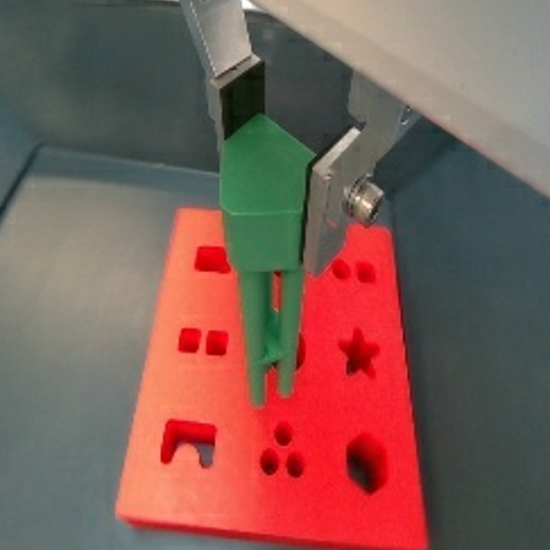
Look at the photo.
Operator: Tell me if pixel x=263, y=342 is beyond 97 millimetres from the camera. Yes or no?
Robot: yes
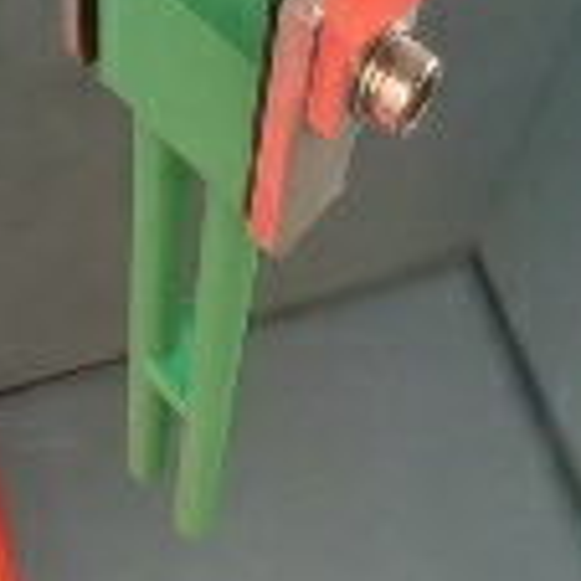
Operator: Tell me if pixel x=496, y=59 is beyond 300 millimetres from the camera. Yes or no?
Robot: yes
